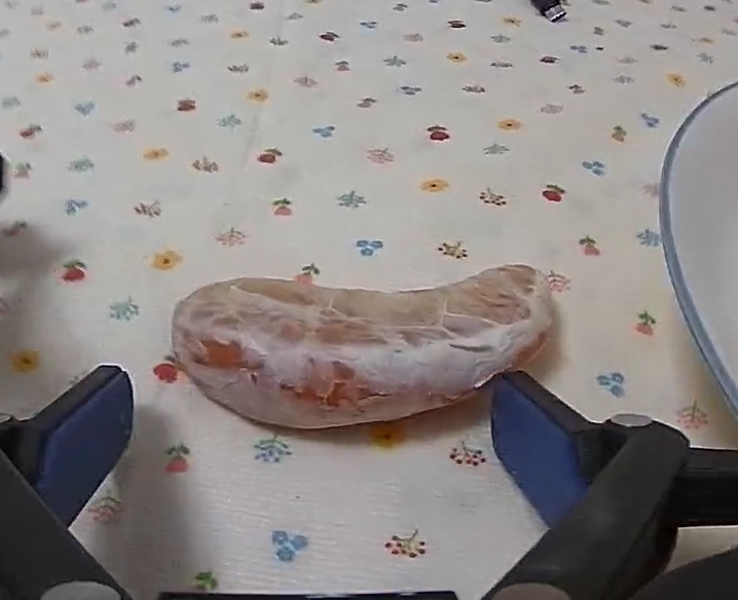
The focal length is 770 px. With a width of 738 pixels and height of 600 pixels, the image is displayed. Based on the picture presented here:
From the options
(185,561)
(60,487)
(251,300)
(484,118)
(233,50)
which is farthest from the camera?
(233,50)

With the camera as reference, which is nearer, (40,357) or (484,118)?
(40,357)

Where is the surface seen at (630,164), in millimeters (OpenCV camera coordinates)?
(87, -42, 240)

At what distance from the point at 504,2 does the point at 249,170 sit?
16.9cm

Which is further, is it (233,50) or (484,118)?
(233,50)

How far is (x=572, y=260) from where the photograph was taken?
0.684 ft

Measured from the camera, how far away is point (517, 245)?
0.212m

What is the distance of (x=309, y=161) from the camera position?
9.34 inches

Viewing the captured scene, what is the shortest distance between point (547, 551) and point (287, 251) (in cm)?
14.7

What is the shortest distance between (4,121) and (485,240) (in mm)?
175

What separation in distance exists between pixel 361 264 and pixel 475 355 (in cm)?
5.5

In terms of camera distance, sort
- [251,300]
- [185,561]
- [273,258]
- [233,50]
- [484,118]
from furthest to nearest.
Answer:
[233,50] → [484,118] → [273,258] → [251,300] → [185,561]

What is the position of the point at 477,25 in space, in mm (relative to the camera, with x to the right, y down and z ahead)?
(48, -116, 311)

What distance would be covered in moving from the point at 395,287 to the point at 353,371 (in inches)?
1.99

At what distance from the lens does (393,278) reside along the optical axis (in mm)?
201

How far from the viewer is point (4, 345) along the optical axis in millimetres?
179

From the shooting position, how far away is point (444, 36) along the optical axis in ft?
0.991

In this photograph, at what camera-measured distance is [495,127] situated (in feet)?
0.828

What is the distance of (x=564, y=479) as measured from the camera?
0.360 feet

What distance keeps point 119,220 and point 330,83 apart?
10.0cm

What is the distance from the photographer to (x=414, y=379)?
15.3 cm

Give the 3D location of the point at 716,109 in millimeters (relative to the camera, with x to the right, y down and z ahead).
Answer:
(99, -50, 195)

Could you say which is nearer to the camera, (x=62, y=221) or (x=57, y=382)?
(x=57, y=382)
